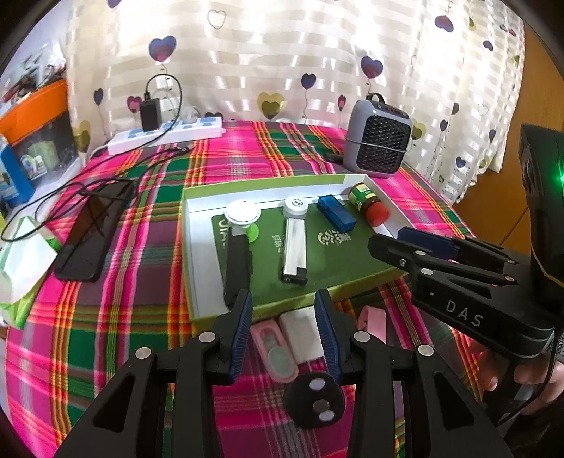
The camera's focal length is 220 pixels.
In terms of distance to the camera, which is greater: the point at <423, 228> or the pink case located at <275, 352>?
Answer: The point at <423, 228>.
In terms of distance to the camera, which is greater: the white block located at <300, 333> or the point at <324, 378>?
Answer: The white block located at <300, 333>.
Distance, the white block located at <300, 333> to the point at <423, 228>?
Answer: About 25.5 cm.
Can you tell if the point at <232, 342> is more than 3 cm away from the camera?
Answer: Yes.
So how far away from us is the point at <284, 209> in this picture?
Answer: About 24.1 cm.
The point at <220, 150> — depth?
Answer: About 34.6 cm.
